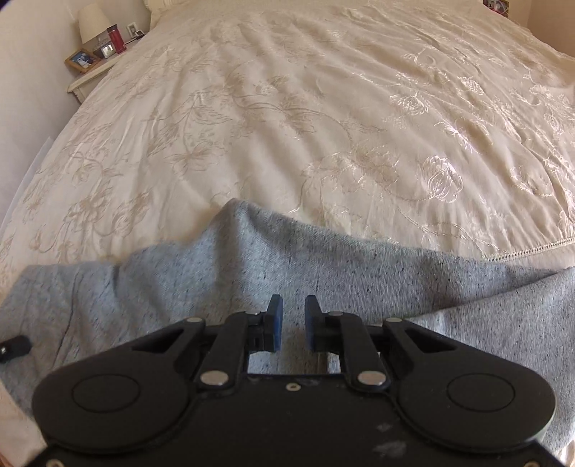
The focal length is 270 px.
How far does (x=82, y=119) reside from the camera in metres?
0.43

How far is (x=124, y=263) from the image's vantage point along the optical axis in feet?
0.71

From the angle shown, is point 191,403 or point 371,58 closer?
point 191,403

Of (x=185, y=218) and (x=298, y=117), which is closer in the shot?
(x=185, y=218)

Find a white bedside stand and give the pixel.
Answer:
[86,81]

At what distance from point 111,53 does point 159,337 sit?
5.662 feet

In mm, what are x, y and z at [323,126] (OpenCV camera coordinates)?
(32, -130, 290)

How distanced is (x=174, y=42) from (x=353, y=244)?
0.85 m

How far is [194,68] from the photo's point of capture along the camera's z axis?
44.9 centimetres

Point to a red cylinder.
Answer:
(116,39)

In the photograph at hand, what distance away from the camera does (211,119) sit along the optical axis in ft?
1.08

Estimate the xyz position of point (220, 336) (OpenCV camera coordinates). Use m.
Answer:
(-0.023, 0.030, 0.077)

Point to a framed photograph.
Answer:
[82, 60]

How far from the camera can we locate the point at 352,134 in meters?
0.28

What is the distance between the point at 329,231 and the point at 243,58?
17.22 inches

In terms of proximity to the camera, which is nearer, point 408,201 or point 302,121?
point 408,201

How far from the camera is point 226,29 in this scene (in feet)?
1.95

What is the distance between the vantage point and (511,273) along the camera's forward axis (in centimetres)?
17.2

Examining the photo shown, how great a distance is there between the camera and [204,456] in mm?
33

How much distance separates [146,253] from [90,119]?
459mm

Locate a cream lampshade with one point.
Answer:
(92, 21)
